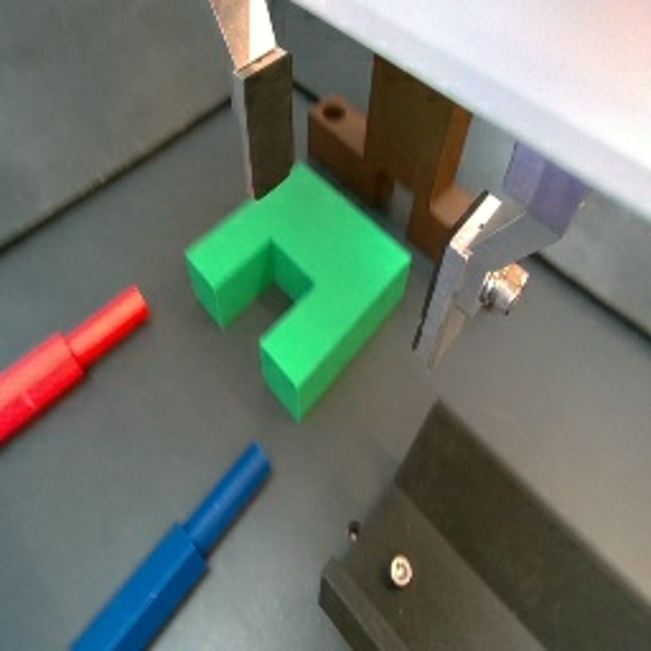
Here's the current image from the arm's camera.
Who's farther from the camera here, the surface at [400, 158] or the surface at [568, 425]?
the surface at [400, 158]

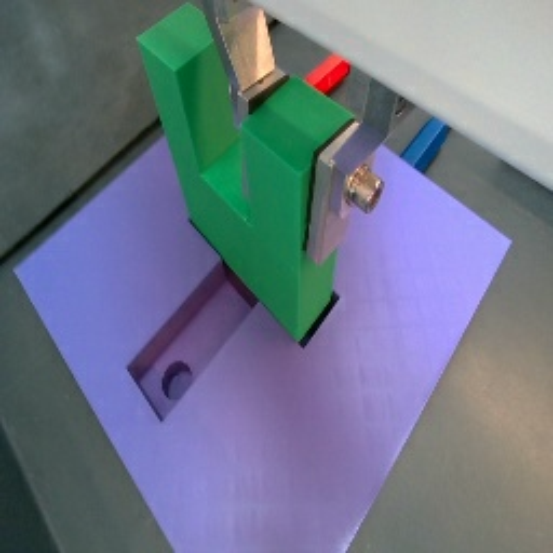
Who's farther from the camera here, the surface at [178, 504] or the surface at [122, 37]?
the surface at [122, 37]

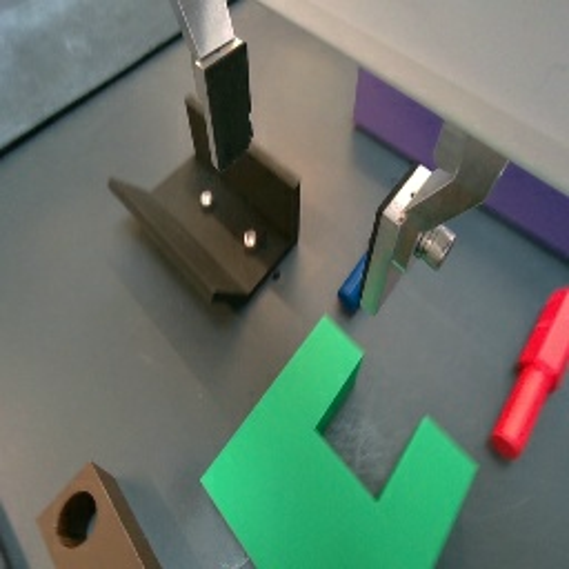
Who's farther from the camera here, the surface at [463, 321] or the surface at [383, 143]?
the surface at [383, 143]

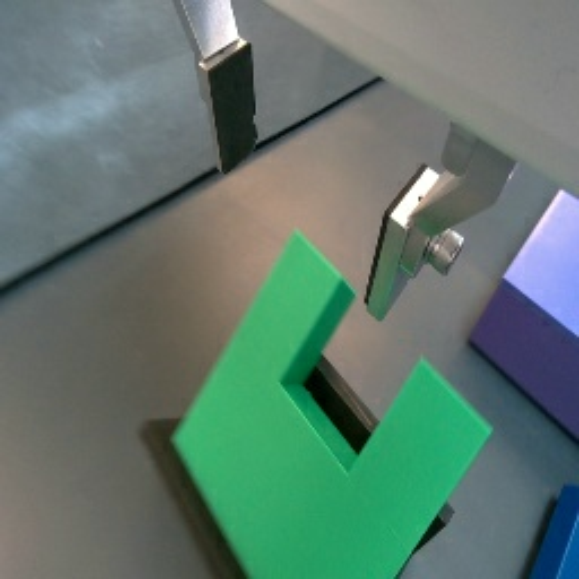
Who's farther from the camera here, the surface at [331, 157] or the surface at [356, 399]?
the surface at [331, 157]

